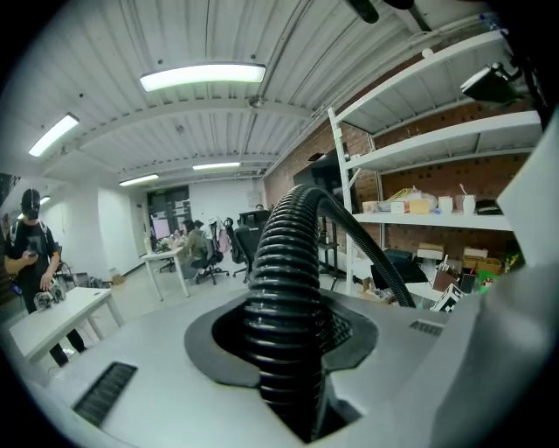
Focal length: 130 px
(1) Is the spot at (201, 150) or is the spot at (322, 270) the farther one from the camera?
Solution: the spot at (201, 150)
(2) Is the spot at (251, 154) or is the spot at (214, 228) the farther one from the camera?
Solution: the spot at (251, 154)
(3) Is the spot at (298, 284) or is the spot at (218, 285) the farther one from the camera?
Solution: the spot at (218, 285)
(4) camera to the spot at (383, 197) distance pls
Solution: 1.26 m
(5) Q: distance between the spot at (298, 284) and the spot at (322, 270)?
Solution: 2.19 m
